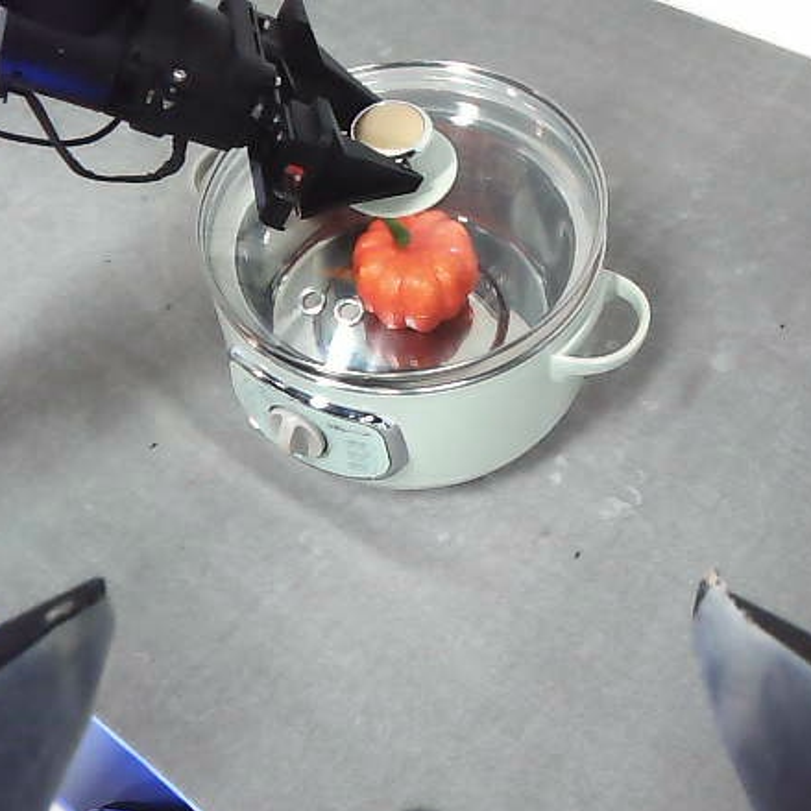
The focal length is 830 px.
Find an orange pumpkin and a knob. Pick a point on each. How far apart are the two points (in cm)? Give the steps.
Orange pumpkin: pixel (414, 263), depth ~ 51.2 cm
Knob: pixel (294, 433), depth ~ 47.3 cm
Gap across the image ~ 12.5 cm
Depth gap = 51.2 - 47.3 = 3.9 cm
Total distance = sqrt(gap across the image**2 + depth gap**2) = sqrt(12.5**2 + 3.9**2) = 13.1 cm
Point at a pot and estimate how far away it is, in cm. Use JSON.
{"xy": [385, 407], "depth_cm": 44.9}
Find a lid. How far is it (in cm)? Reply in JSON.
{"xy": [525, 194], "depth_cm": 53.0}
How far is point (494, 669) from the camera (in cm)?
49.6
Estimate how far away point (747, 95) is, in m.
0.72
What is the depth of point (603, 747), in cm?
47.2
